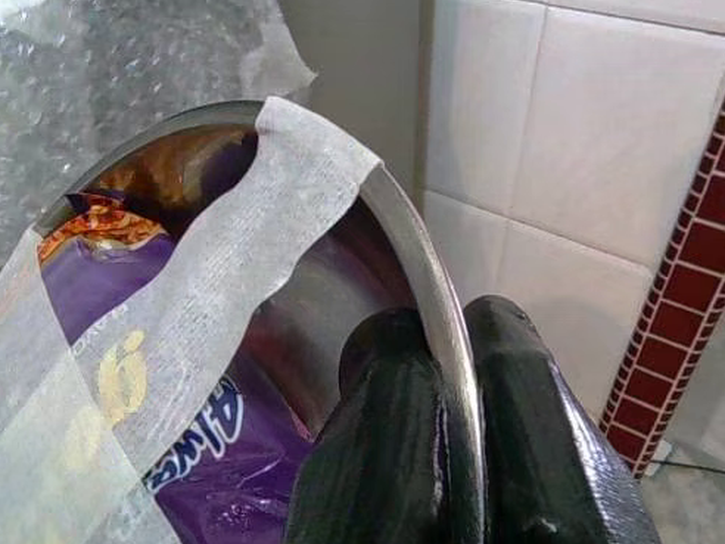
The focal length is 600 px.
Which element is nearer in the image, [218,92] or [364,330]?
[364,330]

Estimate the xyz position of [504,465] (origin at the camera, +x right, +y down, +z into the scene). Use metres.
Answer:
(0.016, 0.021, 0.063)

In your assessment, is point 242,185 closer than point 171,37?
Yes

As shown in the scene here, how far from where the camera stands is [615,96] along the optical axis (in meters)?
0.58

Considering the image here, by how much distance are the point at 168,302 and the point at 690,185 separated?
58.5 centimetres

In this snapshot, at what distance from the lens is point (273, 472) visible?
10.4 centimetres

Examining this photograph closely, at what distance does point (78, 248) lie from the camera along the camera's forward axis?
0.474 ft

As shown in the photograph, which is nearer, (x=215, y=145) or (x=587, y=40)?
(x=215, y=145)

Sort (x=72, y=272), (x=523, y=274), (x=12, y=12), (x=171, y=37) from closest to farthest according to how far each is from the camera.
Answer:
(x=72, y=272)
(x=12, y=12)
(x=171, y=37)
(x=523, y=274)

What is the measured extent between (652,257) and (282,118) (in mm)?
606

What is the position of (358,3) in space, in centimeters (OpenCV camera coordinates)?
(-0.2, -21.2, 47.6)

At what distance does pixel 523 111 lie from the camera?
637 millimetres

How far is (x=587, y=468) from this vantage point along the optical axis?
0.06 meters

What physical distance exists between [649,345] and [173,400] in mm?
662

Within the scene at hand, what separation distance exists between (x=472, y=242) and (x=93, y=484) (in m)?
0.67

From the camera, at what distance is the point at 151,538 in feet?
0.31

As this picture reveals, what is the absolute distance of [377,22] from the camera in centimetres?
50.4

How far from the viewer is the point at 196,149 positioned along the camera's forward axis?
0.477 feet

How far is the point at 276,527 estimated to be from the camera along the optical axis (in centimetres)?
9.7

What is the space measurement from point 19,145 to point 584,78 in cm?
52.1

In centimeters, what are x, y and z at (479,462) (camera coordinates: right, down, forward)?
(1.3, 2.2, 6.6)

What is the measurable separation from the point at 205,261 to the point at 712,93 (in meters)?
0.56

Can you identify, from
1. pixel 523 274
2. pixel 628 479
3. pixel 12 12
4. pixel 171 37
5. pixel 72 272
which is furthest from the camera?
pixel 523 274
